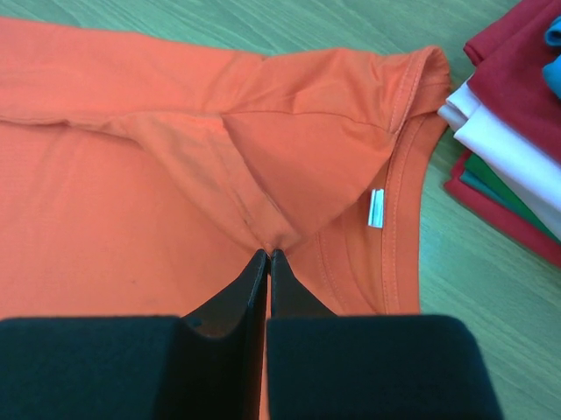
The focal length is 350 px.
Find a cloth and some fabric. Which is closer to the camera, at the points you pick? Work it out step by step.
Cloth: at (513, 157), depth: about 19.9 cm
Fabric: at (509, 223), depth: about 24.4 cm
Compare the depths: 19.9 < 24.4
Answer: cloth
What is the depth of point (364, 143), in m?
0.256
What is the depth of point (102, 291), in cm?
29.1
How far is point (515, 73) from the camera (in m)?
0.187
